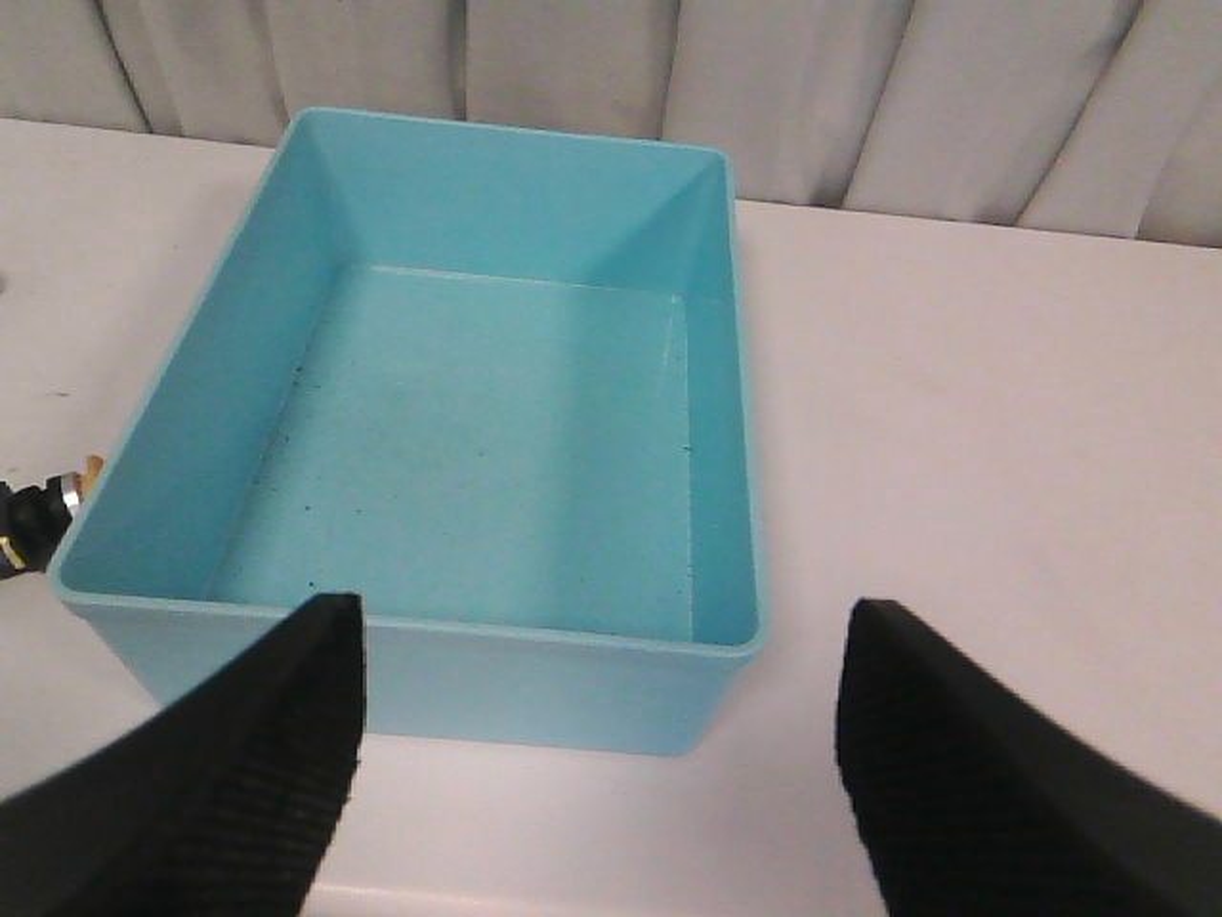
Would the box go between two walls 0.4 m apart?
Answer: yes
